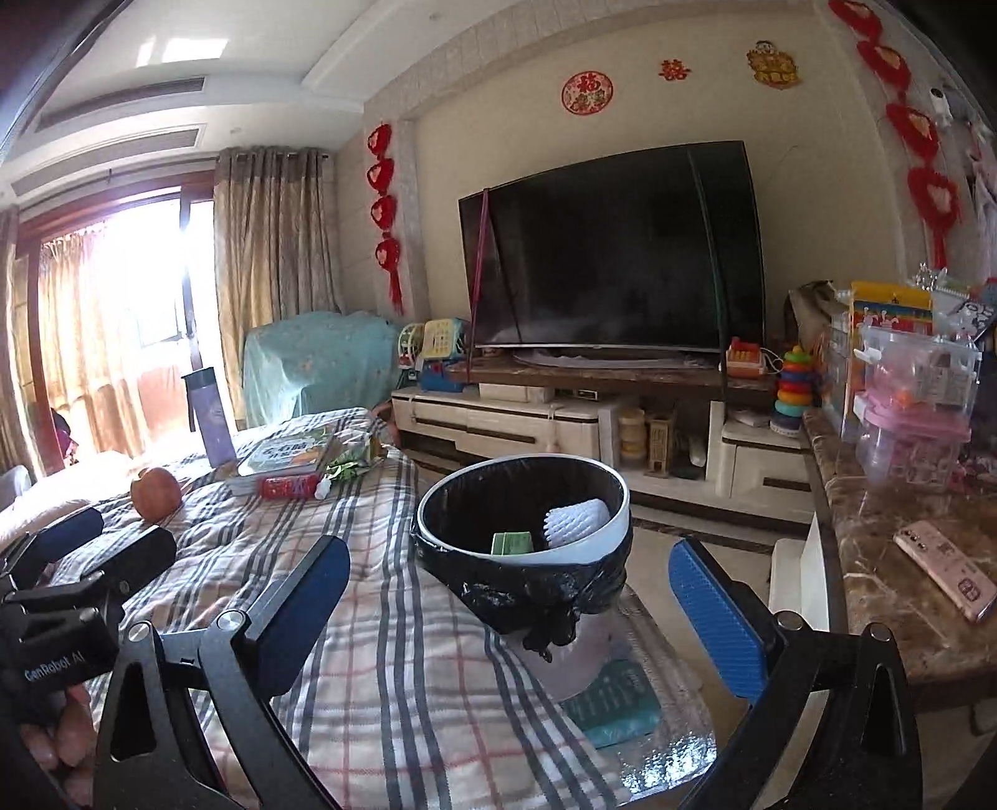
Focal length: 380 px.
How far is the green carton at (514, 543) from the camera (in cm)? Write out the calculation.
Physical span ≈ 3.3 cm
Edge pixels: (491, 543), (532, 543)
Apparent span = 532 - 491 = 41 px
Depth = focal length · physical span / apparent span = 380 · 3.3 / 41 = 30.6 cm
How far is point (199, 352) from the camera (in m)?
1.95
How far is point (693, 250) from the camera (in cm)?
97.4
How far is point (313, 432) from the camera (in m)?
0.63
